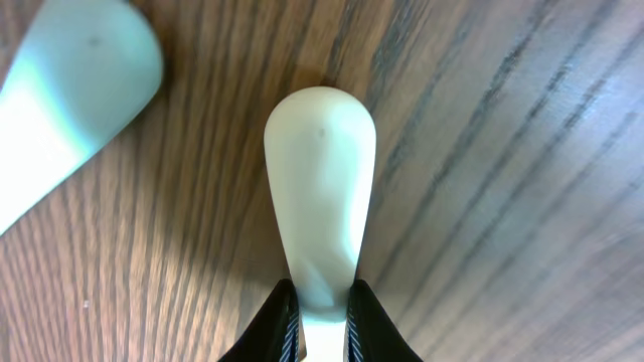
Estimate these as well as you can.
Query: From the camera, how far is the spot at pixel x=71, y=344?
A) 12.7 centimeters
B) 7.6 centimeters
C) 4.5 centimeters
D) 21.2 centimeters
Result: A)
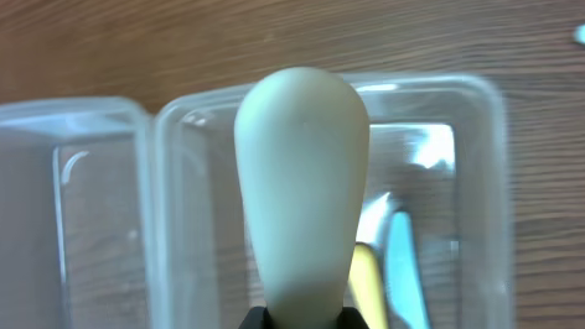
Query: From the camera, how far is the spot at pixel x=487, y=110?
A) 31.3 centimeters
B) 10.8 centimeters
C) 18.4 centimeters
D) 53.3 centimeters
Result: C)
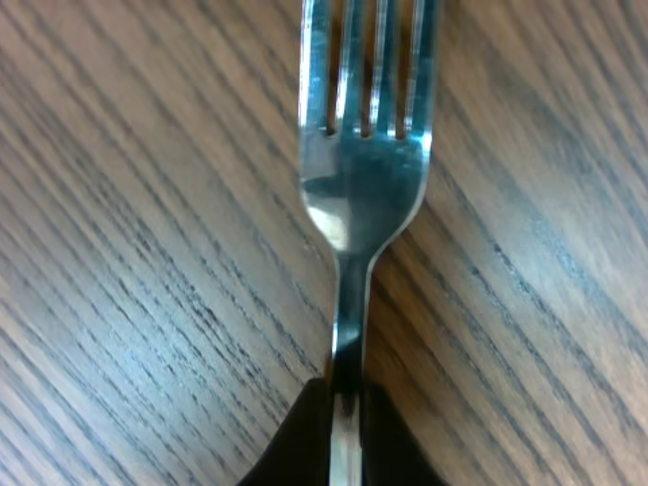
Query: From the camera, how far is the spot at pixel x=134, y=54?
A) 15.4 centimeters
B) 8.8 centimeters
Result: B)
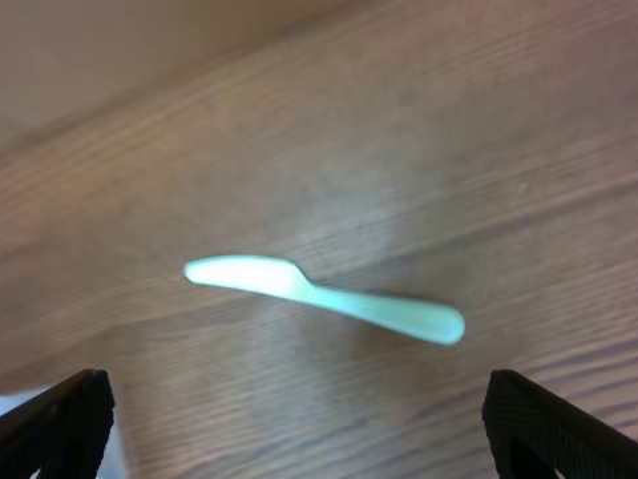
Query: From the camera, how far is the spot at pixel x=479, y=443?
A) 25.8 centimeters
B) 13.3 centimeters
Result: A)
